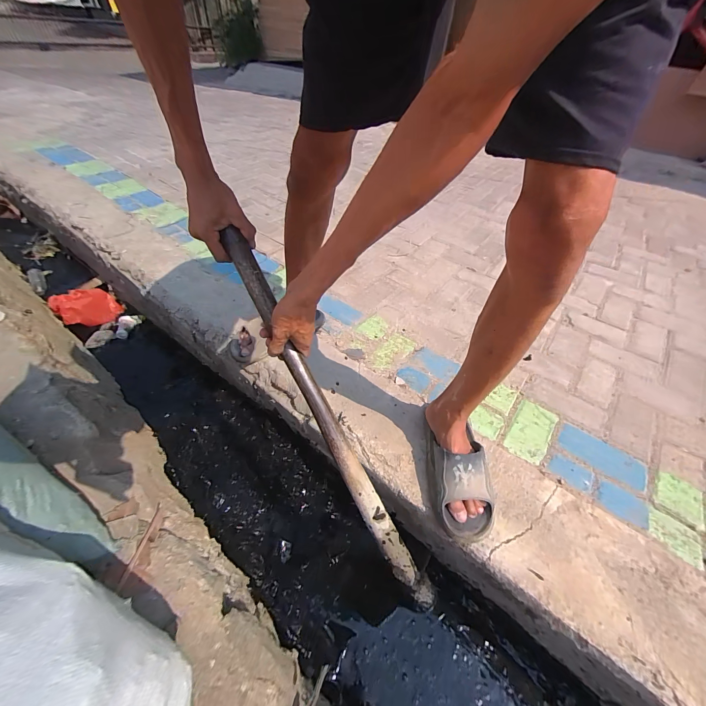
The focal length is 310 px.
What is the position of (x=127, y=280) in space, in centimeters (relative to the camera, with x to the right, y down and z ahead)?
(-89.3, -28.7, 123.5)

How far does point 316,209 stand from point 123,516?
644mm

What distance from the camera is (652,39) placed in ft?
0.926

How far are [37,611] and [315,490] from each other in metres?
0.762

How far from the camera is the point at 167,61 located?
0.383m

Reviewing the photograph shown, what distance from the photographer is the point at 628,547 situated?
0.620 metres

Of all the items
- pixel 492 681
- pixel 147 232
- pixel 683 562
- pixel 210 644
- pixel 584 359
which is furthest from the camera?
pixel 147 232

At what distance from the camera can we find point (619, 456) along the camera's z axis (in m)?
0.781

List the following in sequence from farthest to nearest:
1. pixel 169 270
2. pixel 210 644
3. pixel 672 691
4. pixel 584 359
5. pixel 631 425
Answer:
1. pixel 169 270
2. pixel 584 359
3. pixel 631 425
4. pixel 672 691
5. pixel 210 644

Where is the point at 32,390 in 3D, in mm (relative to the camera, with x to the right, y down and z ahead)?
(-598, 69, 583)

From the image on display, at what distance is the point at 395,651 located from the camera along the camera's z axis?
2.374ft

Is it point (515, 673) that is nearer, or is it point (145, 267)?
point (515, 673)

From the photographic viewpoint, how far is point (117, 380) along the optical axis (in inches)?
45.32

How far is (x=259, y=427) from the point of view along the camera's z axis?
1.009 meters

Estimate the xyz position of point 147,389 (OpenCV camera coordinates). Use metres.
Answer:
(-0.741, 0.130, 1.126)

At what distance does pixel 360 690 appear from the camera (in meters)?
0.673

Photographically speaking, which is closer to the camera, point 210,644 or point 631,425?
point 210,644

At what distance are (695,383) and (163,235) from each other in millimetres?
2034

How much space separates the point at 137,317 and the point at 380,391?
3.925 ft

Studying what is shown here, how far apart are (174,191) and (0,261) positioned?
0.851 m

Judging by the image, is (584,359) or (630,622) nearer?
(630,622)

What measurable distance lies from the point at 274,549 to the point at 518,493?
617 mm

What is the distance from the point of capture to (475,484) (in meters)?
0.625
